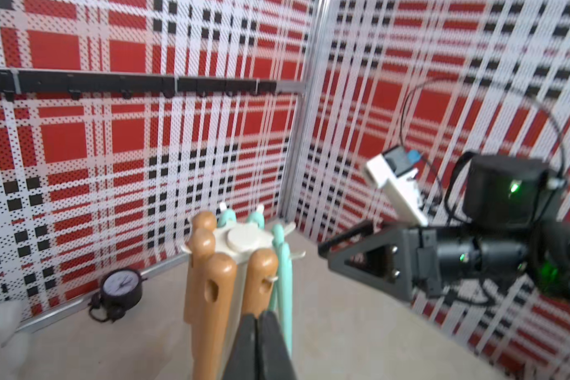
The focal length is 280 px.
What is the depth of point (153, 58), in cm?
56.0
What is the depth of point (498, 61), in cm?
58.8
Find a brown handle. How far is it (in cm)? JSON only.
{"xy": [220, 267], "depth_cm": 17.8}
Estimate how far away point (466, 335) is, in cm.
71.8
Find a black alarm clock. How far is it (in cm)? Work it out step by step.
Location: (118, 294)
Endpoints: (100, 286), (134, 305)
Size in pixels = √((134 − 100)² + (305 − 286)²) = 39 px
True size ≈ 8.4 cm
Distance = focal length × true size / size in pixels = 280 × 8.4 / 39 = 60.3 cm
